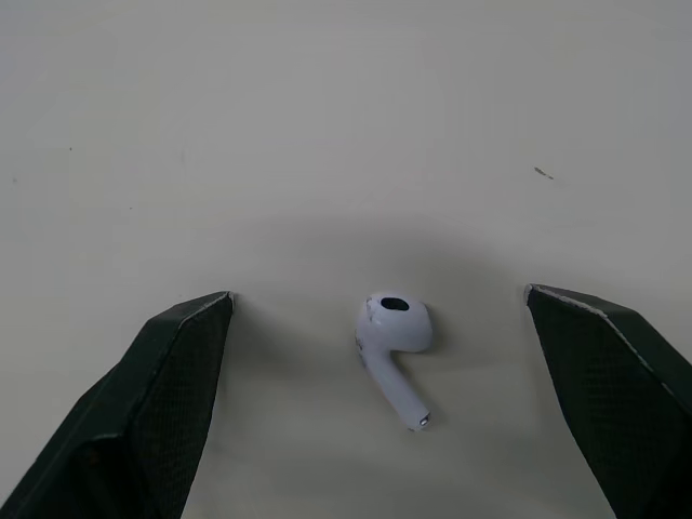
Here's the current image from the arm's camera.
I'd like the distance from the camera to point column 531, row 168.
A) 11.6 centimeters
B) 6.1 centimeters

A

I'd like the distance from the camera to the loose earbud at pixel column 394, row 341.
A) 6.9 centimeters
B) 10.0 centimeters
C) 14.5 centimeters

B

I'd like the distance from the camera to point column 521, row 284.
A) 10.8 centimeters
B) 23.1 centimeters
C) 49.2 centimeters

A

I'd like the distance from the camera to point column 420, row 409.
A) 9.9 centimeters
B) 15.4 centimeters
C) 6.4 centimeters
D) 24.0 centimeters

A

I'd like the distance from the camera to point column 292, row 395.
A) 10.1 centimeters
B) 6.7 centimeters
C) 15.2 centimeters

A

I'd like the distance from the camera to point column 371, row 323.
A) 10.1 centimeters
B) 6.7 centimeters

A

